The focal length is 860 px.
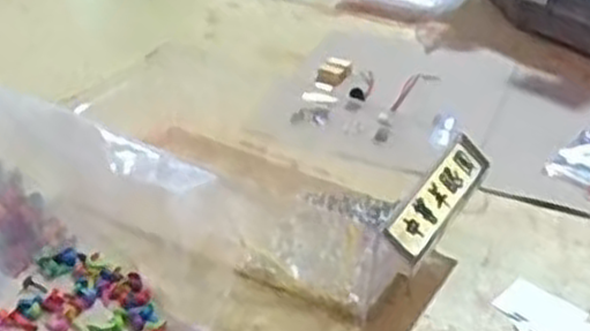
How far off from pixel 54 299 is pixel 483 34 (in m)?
0.500

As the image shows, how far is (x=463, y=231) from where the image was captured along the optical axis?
556 mm

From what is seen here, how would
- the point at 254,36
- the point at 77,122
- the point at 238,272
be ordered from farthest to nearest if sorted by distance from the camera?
the point at 254,36 > the point at 238,272 > the point at 77,122

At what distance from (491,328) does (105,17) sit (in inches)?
20.18

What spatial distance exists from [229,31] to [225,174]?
0.219 meters

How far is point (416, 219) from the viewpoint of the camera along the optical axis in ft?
1.508

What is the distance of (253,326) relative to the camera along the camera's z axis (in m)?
0.469

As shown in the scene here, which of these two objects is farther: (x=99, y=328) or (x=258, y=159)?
(x=258, y=159)

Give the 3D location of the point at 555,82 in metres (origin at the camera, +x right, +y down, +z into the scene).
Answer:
(0.223, -0.071, 0.729)

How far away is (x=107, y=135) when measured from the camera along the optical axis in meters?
0.451

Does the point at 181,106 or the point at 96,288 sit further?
the point at 181,106

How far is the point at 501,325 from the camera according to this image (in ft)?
1.568

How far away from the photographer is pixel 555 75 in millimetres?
738

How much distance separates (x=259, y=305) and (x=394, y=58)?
34.2 centimetres

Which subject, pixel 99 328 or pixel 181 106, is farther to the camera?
pixel 181 106

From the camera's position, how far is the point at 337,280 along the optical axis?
0.484 m

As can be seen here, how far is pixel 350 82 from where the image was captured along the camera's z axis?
2.316 ft

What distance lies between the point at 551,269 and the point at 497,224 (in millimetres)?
54

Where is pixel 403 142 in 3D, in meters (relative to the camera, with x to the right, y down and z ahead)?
(0.081, -0.017, 0.641)

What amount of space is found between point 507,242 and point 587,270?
5.2 cm

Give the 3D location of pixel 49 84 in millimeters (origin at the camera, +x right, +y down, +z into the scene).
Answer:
(-209, -68, 752)

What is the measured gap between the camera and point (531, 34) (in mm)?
812

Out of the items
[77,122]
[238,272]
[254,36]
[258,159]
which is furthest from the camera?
[254,36]
